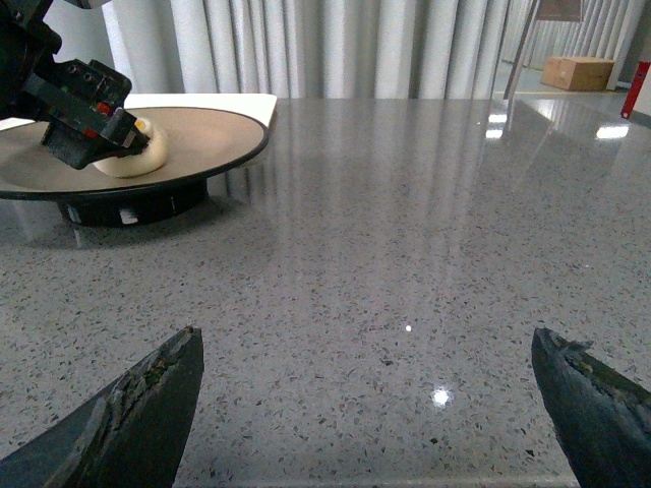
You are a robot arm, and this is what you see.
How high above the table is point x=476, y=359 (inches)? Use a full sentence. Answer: Point x=476, y=359 is 0.0 in above the table.
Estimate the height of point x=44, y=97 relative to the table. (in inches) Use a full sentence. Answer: Relative to the table, the height of point x=44, y=97 is 3.5 in.
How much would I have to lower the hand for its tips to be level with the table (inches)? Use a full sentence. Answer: The tool tip's height over the table is 2.5 in.
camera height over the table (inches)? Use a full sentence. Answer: The camera is 5.3 in above the table.
